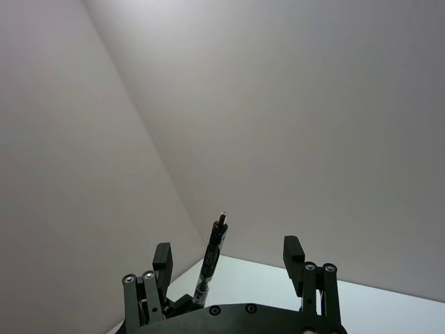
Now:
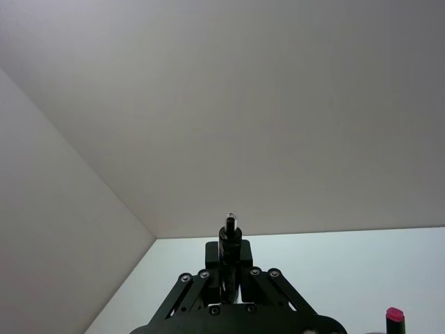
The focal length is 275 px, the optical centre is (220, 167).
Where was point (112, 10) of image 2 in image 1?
[205, 56]
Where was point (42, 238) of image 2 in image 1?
[119, 223]
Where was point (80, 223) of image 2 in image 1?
[149, 219]
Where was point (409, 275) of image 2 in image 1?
out of view
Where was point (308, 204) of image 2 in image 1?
[347, 251]
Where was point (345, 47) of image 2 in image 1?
[387, 107]
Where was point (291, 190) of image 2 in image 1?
[331, 232]
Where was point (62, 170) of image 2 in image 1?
[146, 172]
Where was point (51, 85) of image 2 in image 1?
[154, 105]
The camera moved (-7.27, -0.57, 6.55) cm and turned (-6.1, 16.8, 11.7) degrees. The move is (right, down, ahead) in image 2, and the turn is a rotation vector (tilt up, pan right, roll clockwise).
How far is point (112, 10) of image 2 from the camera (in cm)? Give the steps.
Same point in image 1: (205, 56)
Lens distortion: small
Corrected for the turn = (205, 56) rotated by (6.1, -16.8, -11.7) degrees = (88, 25)
Shift in x = 88 - 112 = -24 px
Pixels from centre = 88 - 220 = -132 px
Depth = (focal length × move right - pixels from centre × move ahead) / shift = (275 × (-7.27) - (-132) × 6.55) / (-24) = (-1999.25 - (-864.6)) / (-24) = -1134.65 / (-24) = 47.3 cm
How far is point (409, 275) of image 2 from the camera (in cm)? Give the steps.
Same point in image 1: out of view, so can't triangulate
Estimated depth ≈ 43.1 cm
